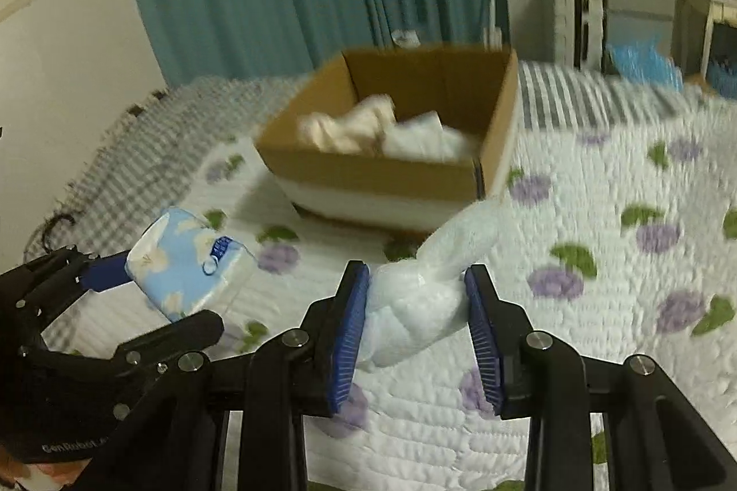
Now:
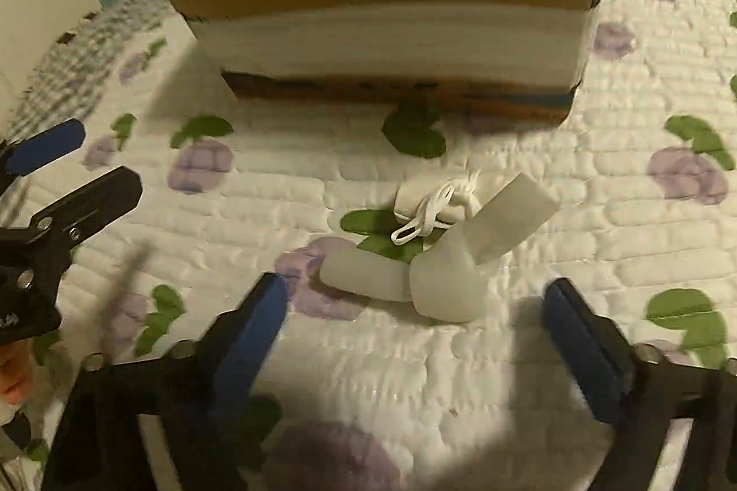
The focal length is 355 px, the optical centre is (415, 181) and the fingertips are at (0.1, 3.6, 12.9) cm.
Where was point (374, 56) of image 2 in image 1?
[379, 215]
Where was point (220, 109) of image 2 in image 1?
[289, 223]
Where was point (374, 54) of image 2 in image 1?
[379, 215]
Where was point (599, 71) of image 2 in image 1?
[518, 214]
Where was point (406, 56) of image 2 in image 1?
[397, 218]
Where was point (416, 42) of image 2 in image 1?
[400, 213]
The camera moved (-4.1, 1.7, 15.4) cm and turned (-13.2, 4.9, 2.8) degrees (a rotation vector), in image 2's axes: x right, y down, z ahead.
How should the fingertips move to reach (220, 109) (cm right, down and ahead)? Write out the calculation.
In image 1: (289, 223)
Lens distortion: too large to triangulate
Depth ≈ 20.7 cm
Right of the camera ≈ -13.0 cm
Down from the camera ≈ -4.8 cm
From the fingertips = (right, down, depth) - fingertips = (-13.0, -4.8, 20.7) - (0.1, 3.6, 12.9) = (-13.1, -8.4, 7.8) cm
Between the fingers? no
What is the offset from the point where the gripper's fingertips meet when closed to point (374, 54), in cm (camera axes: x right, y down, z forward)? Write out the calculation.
In image 1: (379, 215)
Lens distortion: too large to triangulate
Depth ≈ 15.2 cm
Right of the camera ≈ -1.9 cm
Down from the camera ≈ -5.7 cm
From the fingertips = (right, down, depth) - fingertips = (-1.9, -5.7, 15.2) - (0.1, 3.6, 12.9) = (-2.0, -9.3, 2.3) cm
Between the fingers? no
